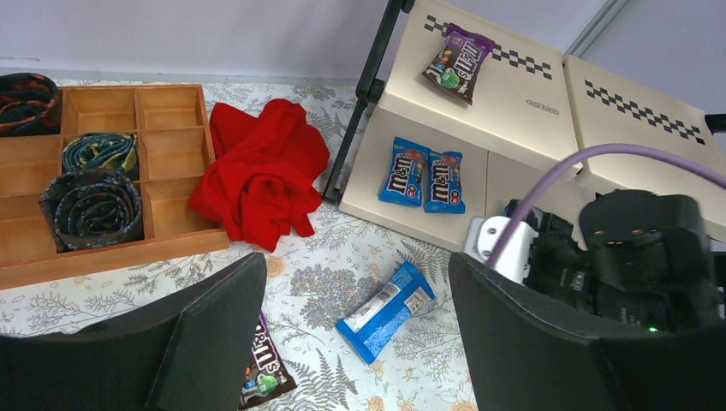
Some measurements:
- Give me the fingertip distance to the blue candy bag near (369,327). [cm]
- The gap is 33.6 cm.
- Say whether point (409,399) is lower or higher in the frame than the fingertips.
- In the frame, point (409,399) appears lower than the fingertips.
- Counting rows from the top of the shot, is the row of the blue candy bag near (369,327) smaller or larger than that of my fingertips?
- The row number is larger for the blue candy bag near (369,327).
